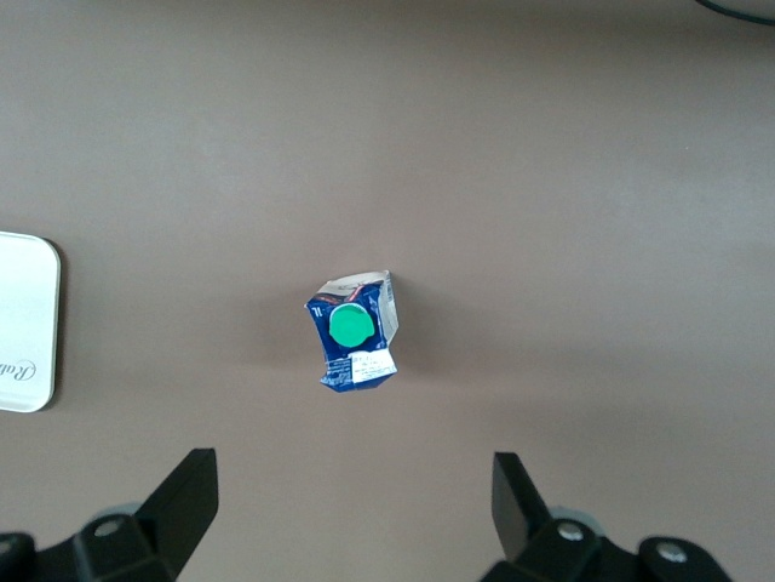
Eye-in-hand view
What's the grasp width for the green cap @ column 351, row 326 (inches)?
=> 1.3
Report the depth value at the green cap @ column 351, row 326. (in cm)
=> 36.9
